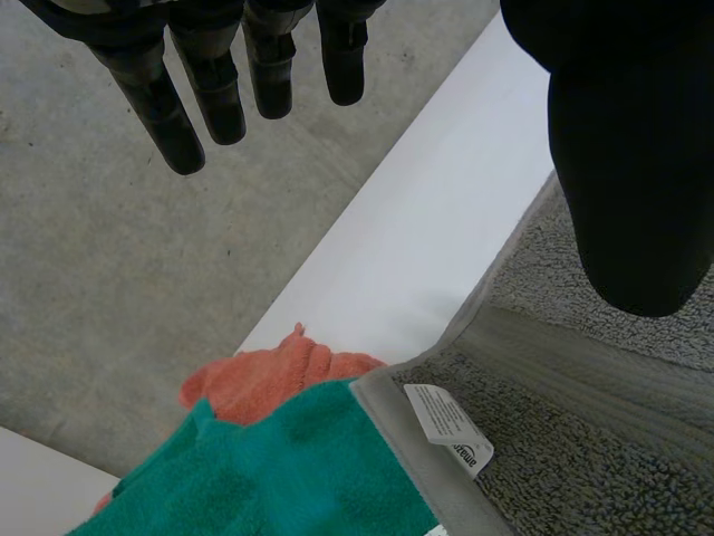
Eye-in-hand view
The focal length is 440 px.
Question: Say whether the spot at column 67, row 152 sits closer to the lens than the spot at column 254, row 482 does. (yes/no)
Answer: No.

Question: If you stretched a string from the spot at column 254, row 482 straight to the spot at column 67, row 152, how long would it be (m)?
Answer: 0.512 metres.

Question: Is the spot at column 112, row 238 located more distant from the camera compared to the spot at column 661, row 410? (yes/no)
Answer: Yes.

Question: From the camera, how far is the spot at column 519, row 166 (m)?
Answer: 0.367 metres.

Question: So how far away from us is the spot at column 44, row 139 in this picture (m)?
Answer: 0.549 metres.

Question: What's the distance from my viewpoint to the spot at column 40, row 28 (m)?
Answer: 0.532 metres.

